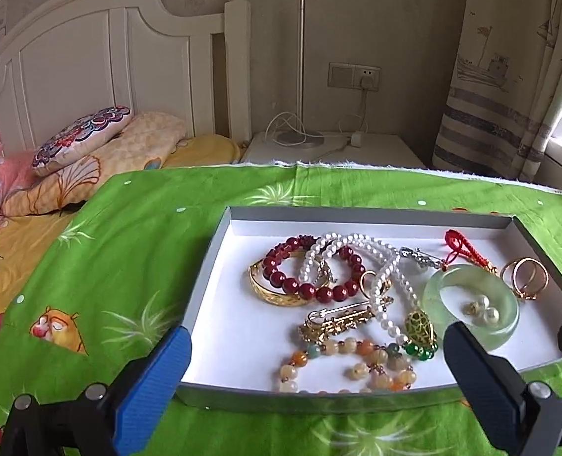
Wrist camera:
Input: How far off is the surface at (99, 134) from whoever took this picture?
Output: Approximately 0.745 m.
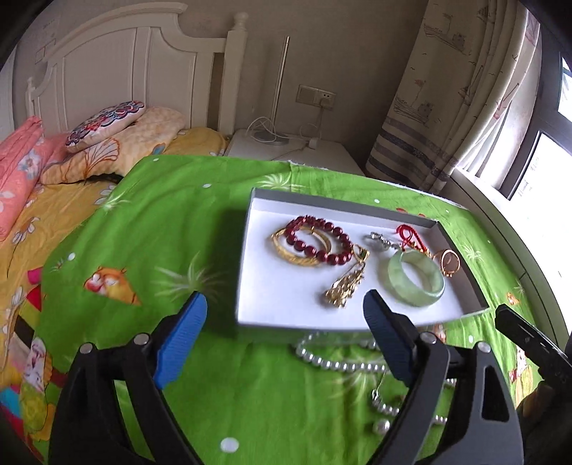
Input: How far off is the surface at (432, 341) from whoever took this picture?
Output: Approximately 0.064 m.
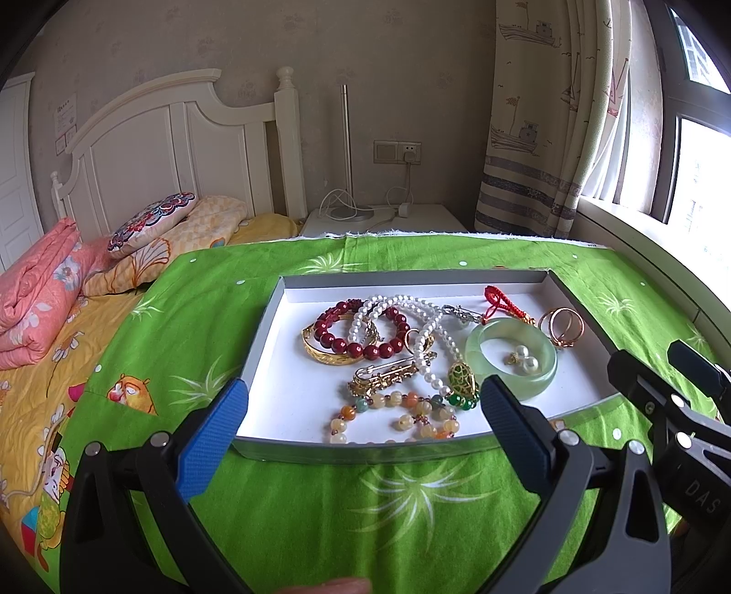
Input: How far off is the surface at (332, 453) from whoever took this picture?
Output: Approximately 0.137 m.
